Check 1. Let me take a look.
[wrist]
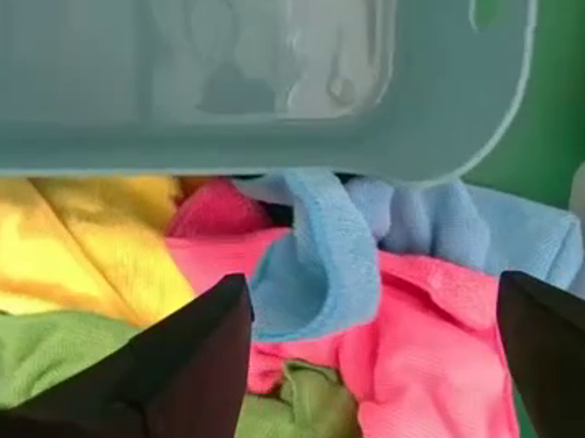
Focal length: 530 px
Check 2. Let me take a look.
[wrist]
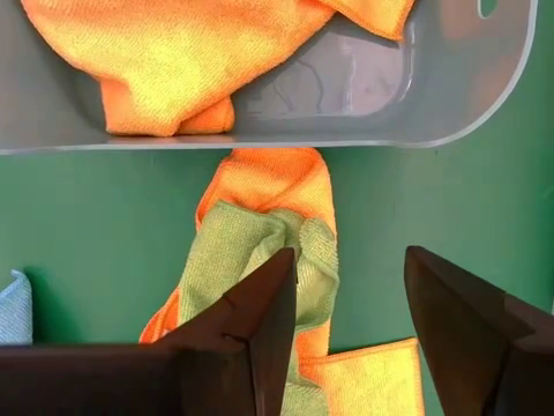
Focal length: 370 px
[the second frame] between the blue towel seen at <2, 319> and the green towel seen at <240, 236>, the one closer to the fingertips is the green towel.
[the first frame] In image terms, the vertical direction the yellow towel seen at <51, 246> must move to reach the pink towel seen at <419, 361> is down.
